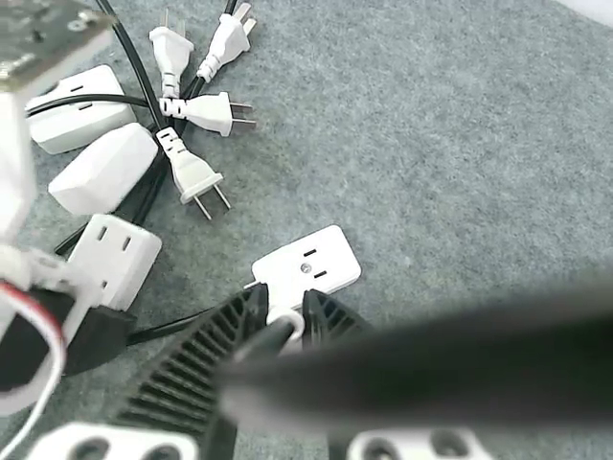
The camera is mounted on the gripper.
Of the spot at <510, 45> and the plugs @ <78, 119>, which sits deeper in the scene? spot at <510, 45>
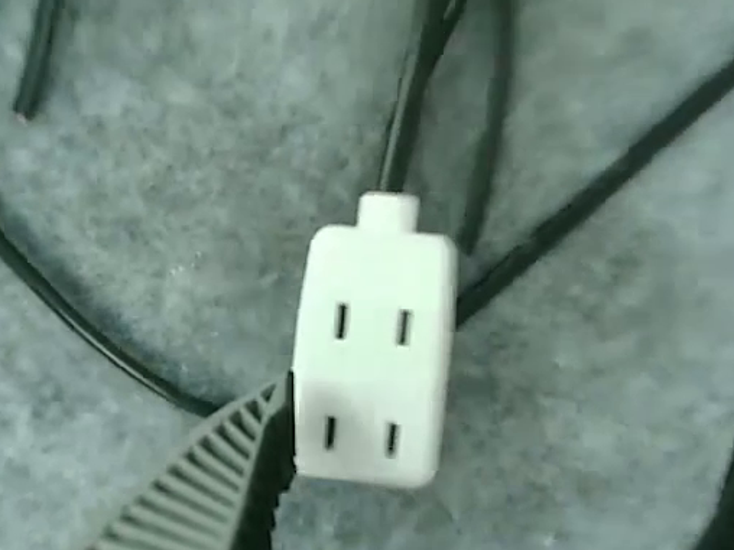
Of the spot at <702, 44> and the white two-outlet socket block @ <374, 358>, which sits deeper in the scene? spot at <702, 44>
